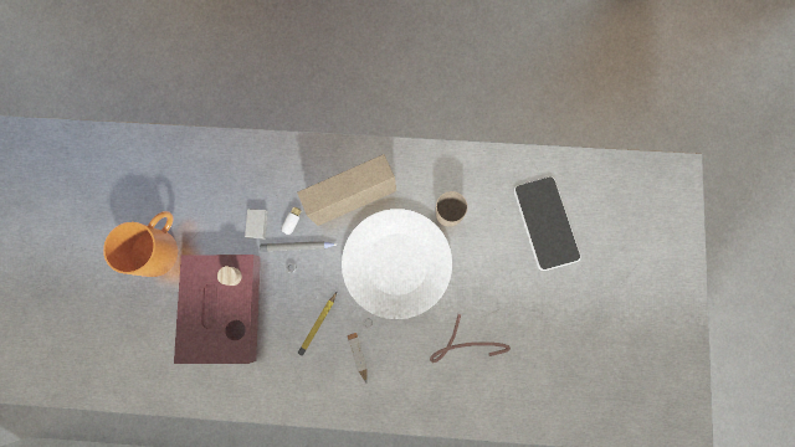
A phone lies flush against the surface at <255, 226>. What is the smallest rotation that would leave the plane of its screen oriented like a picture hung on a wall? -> 90 degrees.
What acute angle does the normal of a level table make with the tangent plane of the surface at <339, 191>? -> 89 degrees.
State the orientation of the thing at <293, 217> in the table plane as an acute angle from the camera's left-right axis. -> 65 degrees.
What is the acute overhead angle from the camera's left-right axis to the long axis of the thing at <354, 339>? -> 72 degrees.
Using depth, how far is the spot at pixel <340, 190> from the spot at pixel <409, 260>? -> 18 centimetres.
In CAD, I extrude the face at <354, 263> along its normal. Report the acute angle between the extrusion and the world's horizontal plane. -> 66 degrees.
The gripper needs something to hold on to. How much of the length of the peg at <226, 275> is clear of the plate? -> 3 centimetres.
